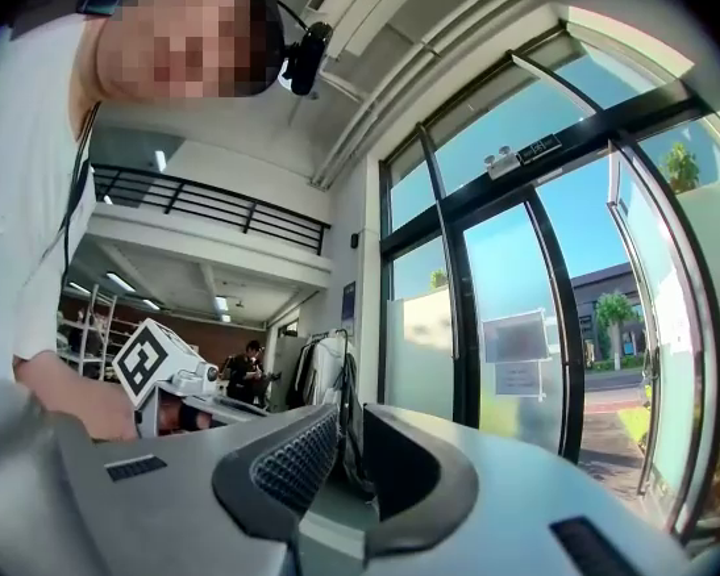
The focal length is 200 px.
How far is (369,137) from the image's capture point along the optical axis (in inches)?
105.44

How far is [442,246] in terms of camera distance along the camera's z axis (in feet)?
5.71

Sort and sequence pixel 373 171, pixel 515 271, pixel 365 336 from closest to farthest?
pixel 515 271
pixel 365 336
pixel 373 171

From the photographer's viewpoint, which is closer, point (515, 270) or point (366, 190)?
point (515, 270)

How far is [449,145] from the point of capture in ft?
6.25

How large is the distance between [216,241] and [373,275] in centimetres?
210.3

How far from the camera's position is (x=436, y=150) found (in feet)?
6.79

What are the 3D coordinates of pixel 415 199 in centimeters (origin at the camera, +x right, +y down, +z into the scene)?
(64.3, -103.8, 219.9)

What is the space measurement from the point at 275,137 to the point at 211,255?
2.33 metres

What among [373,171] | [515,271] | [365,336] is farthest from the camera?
[373,171]

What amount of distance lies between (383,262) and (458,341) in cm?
129.8

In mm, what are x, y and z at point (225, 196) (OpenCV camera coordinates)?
(-2063, -1470, 2609)

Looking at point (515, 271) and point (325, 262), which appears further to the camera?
point (325, 262)

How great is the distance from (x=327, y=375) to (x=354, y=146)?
3218 mm

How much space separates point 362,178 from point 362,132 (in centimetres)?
71.9

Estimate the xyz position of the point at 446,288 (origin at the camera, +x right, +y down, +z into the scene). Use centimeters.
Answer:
(73.6, -0.2, 161.8)

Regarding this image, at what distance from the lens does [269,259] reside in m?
2.60

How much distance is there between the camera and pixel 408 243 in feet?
6.84

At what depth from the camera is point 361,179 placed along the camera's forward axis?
2721 millimetres

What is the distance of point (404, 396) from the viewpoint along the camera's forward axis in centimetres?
169.3

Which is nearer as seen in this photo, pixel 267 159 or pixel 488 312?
pixel 488 312

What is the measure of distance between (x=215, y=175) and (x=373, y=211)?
2.62 metres

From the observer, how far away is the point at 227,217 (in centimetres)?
257.5
